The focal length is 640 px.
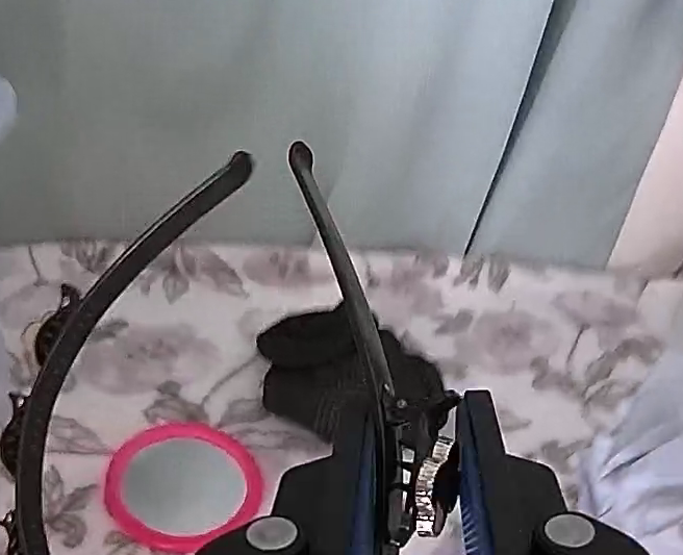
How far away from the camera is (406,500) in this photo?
0.342ft

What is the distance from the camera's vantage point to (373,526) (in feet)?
0.29

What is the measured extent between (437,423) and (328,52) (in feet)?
1.00

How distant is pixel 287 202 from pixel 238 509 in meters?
0.23

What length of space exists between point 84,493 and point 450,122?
305mm

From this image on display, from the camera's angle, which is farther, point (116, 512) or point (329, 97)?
point (329, 97)

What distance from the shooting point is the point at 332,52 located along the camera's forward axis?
372mm

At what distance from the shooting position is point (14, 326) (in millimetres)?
362

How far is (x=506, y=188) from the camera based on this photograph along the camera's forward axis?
17.58 inches

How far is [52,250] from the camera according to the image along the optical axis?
43.0 cm

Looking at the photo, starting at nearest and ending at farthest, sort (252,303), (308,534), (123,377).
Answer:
(308,534), (123,377), (252,303)

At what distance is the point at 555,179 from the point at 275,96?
212mm

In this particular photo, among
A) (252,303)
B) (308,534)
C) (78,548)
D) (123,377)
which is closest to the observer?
(308,534)

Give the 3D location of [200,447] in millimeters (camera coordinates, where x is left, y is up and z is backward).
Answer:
(71, -85, -307)

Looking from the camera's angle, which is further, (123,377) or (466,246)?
(466,246)

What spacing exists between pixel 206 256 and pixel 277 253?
5.0 centimetres

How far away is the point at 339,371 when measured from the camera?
1.036ft

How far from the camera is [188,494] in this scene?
0.28 meters

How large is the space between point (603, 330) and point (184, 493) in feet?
0.98

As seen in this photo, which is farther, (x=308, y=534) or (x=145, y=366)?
(x=145, y=366)

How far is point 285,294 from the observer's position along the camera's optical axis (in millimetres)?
424

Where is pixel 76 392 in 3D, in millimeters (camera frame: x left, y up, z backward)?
(146, -64, -326)

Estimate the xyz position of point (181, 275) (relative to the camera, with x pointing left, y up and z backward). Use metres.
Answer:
(0.109, 0.001, -0.428)
